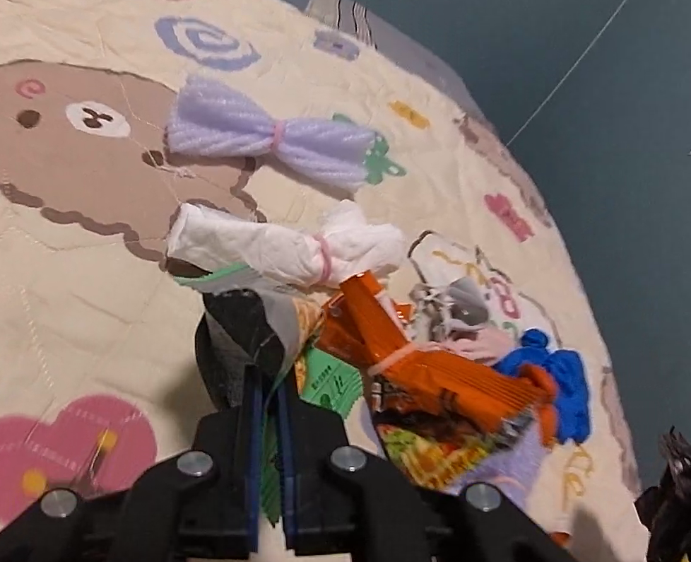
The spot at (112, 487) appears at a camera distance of 13cm.
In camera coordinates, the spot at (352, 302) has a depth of 22cm.
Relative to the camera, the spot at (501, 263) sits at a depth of 43cm.
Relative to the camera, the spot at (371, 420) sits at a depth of 22cm.
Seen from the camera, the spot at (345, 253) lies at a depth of 26cm.
